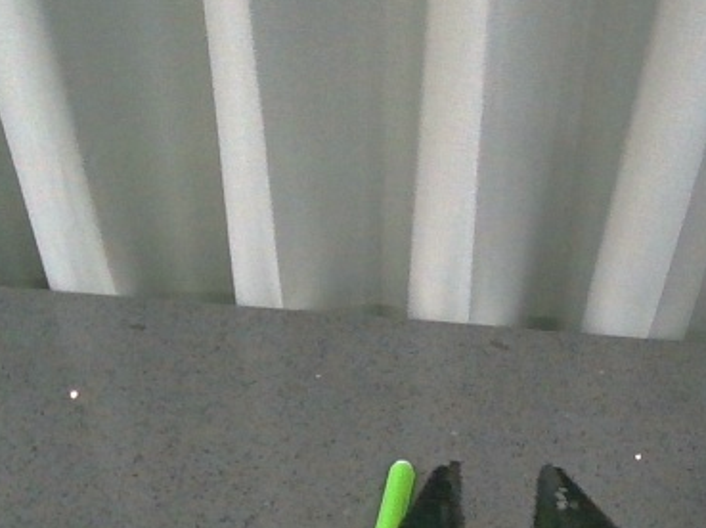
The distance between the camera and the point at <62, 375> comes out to 55.8 cm.
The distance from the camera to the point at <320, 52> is 54.0 cm.
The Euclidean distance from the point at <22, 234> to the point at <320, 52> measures 31.9 cm.
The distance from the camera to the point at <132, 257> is 65.3 cm.
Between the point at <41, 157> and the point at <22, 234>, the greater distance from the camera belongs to the point at <22, 234>.
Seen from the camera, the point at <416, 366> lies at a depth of 56.6 cm.
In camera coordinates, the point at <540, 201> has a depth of 57.7 cm.
